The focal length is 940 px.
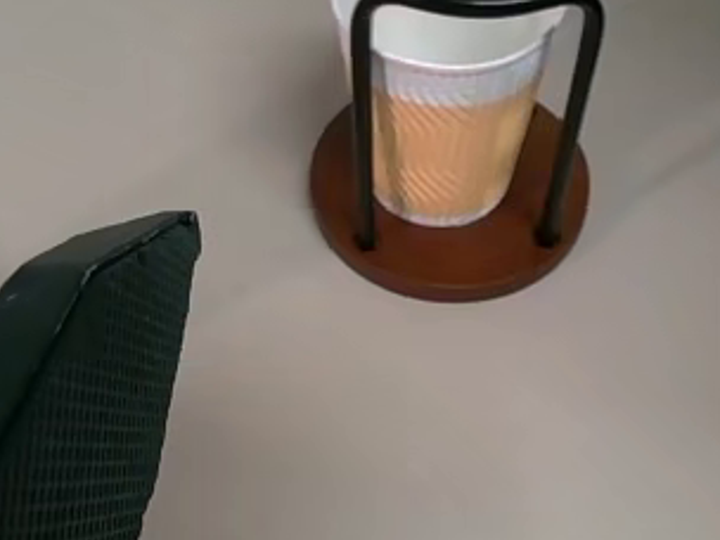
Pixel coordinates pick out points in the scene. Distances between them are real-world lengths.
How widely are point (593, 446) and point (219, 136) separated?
0.183m

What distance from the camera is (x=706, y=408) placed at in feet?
0.979

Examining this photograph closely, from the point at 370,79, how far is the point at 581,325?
0.374ft

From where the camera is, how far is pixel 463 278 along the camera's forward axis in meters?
0.320

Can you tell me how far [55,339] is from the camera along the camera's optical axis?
0.233 feet

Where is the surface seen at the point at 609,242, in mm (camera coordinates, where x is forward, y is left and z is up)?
(335, -91, 10)

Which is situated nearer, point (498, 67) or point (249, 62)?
point (498, 67)

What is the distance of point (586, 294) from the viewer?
323 mm

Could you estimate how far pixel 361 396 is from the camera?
0.307 m

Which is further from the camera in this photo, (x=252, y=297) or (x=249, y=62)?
(x=249, y=62)

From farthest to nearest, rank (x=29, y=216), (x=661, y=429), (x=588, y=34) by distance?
(x=29, y=216), (x=661, y=429), (x=588, y=34)

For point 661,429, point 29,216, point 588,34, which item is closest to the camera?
point 588,34

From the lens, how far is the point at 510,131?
28.7 cm

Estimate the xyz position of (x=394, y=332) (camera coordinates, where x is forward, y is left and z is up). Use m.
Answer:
(0.319, -0.012, -0.021)

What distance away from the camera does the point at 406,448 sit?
0.296 meters

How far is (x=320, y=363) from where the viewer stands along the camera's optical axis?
314mm

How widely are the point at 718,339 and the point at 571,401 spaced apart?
0.185ft

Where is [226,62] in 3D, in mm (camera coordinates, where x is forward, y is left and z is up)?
(391, 56, 88)

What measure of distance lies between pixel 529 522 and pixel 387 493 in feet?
0.141

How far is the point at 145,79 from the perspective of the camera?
1.271 feet

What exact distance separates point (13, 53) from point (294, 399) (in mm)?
208

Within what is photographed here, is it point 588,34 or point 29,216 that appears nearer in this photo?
point 588,34

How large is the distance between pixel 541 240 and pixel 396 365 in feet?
0.219
